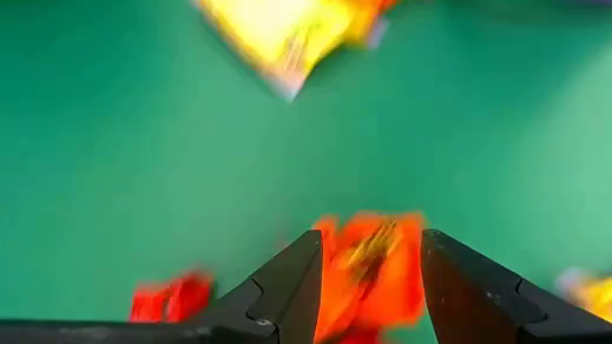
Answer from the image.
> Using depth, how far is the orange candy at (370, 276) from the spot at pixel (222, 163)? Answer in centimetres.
about 8.5 cm
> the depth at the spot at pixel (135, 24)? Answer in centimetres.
about 19.9 cm
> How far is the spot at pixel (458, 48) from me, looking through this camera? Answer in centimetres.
about 21.5 cm
